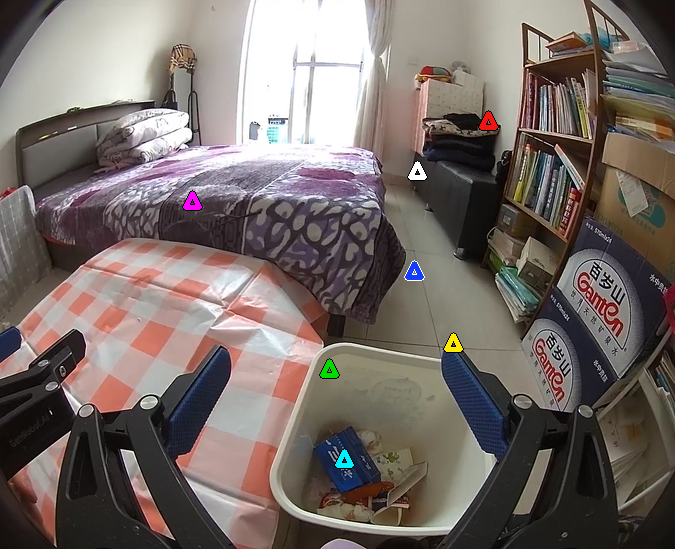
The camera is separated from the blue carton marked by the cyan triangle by 13.6 in.
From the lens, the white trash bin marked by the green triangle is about 12.8 in away.
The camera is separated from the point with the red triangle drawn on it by 56.4 in.
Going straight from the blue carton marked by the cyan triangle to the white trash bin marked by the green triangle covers 7.0 in.
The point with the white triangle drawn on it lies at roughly 78.9 in from the camera.
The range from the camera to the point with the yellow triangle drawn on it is 27.7 in.
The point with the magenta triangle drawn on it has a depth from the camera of 21.2 in.
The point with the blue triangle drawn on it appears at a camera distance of 40.9 in.
